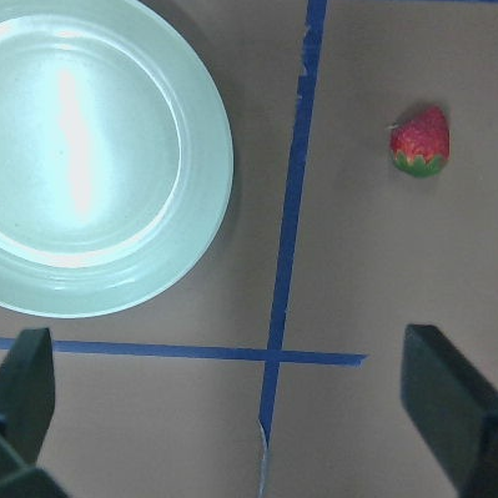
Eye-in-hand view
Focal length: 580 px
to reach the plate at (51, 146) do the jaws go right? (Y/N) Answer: N
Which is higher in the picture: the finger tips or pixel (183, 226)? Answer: pixel (183, 226)
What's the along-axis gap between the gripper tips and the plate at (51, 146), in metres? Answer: approximately 0.182 m
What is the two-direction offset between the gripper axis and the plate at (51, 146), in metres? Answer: left: 0.091 m; up: 0.031 m
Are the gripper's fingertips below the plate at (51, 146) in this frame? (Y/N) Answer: Y
